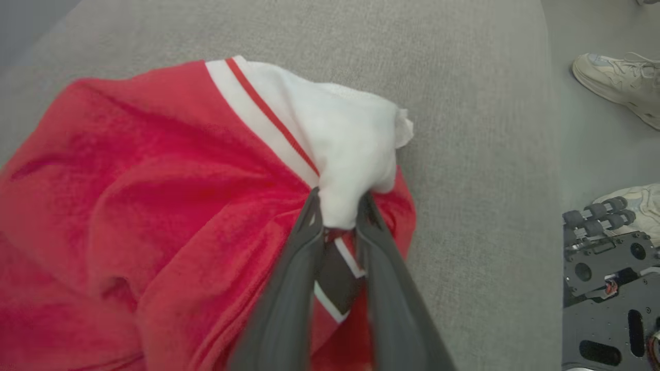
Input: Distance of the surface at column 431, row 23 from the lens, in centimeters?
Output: Approximately 23.4 centimeters.
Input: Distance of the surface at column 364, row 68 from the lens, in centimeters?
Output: Approximately 20.4 centimeters.
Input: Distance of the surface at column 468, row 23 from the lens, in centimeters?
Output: Approximately 23.7 centimeters.
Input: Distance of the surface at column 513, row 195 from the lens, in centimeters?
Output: Approximately 17.6 centimeters.
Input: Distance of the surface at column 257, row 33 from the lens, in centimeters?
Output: Approximately 21.1 centimeters.
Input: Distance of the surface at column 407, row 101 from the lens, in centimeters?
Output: Approximately 19.6 centimeters.
